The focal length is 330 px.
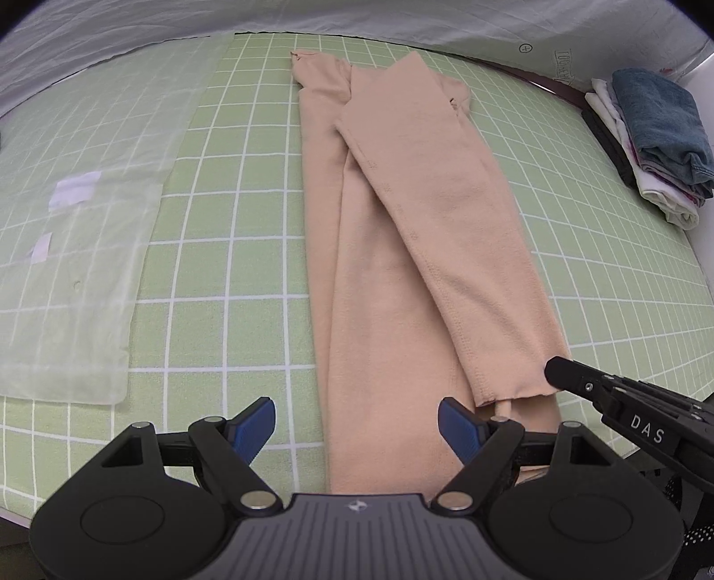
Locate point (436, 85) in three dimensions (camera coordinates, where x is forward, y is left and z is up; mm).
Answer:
(269, -82, 245)

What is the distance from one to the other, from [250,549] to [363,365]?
150 mm

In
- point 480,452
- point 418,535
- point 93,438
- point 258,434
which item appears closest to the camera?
point 418,535

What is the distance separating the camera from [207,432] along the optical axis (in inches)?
3.46

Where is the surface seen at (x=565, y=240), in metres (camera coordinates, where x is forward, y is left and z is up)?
(0.299, -0.225, 0.091)

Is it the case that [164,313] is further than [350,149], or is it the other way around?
[350,149]

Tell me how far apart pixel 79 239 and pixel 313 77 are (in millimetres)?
285

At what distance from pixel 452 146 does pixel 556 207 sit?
0.506 ft

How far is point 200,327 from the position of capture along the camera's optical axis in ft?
0.634

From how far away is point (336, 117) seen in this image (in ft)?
0.867

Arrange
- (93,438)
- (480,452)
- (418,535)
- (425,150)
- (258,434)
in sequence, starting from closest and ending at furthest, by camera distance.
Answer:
(418,535), (480,452), (258,434), (93,438), (425,150)

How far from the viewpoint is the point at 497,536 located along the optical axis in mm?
47

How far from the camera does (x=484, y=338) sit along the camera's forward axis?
0.660ft

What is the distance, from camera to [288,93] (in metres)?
0.302

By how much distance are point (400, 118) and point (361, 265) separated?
0.162 m

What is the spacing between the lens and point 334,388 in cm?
18.4

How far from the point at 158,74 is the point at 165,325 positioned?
0.383 metres

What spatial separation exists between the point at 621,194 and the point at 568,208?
0.224 m

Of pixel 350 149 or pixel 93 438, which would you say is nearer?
pixel 93 438

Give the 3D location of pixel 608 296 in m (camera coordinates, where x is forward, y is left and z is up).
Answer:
(0.286, -0.275, 0.032)

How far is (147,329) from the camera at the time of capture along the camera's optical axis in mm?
185

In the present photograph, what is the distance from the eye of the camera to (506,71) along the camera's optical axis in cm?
48.4

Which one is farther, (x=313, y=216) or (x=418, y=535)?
(x=313, y=216)
